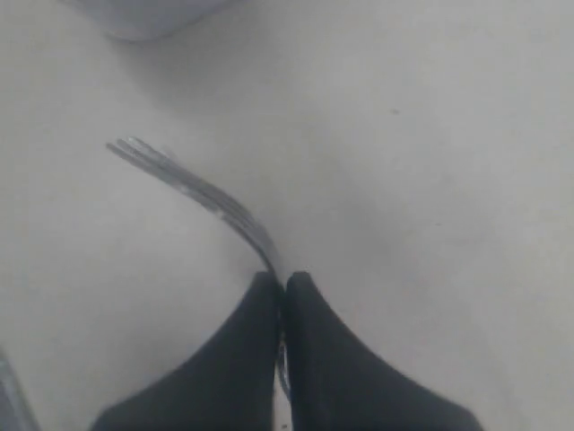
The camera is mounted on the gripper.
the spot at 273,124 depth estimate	15 cm
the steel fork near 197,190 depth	15 cm
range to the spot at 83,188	15 cm
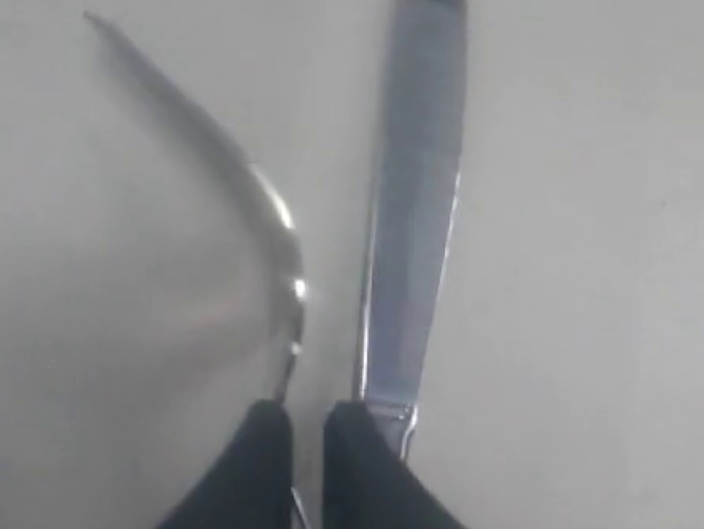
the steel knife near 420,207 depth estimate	16 cm
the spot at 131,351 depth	14 cm
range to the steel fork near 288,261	15 cm
